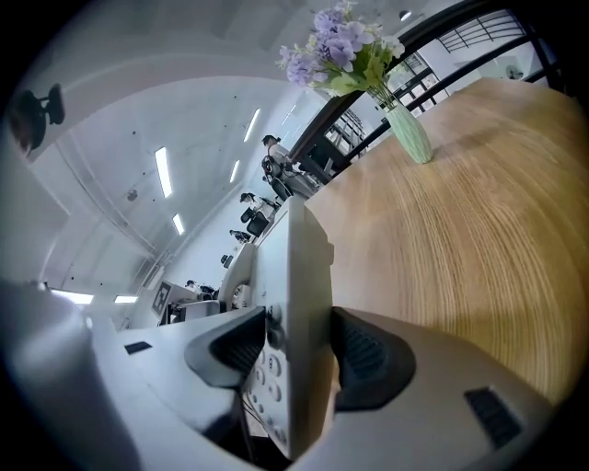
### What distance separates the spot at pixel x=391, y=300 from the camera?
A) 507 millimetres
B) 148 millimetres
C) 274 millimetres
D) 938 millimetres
B) 148 millimetres

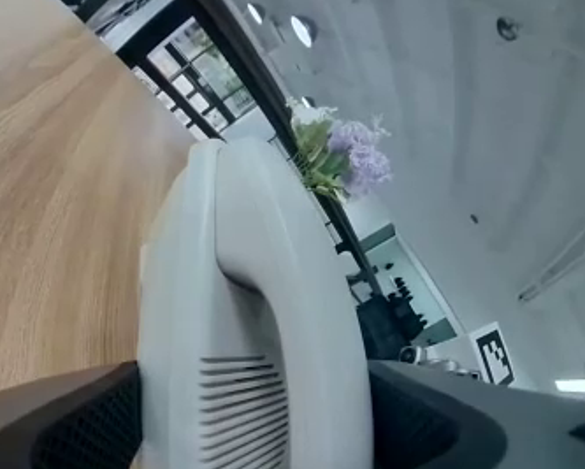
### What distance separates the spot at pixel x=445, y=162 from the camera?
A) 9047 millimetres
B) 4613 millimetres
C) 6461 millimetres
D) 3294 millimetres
B) 4613 millimetres

